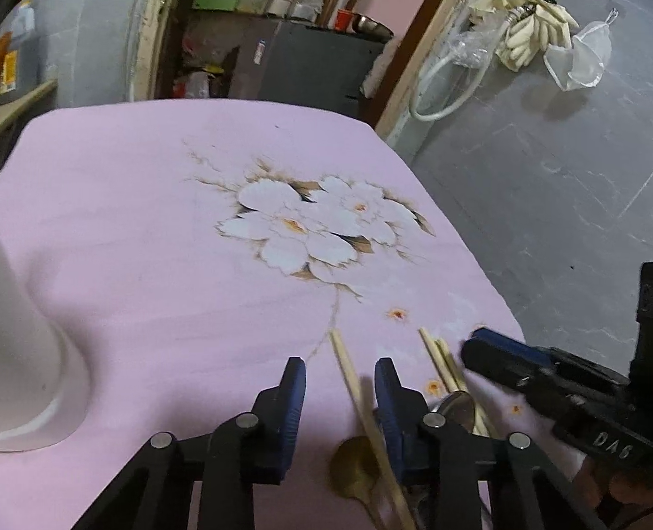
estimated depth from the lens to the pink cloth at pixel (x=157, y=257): 148 mm
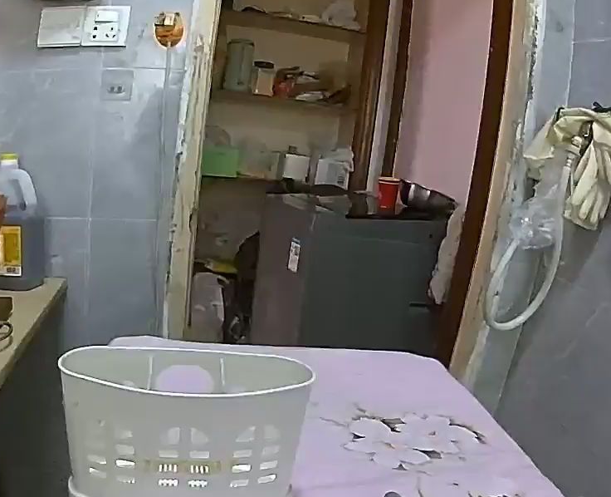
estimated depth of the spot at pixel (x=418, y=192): 1627 mm
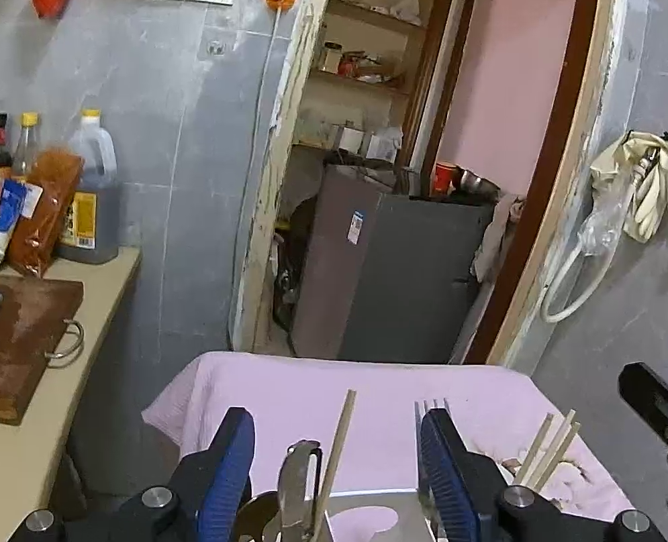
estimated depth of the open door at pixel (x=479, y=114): 1588 mm
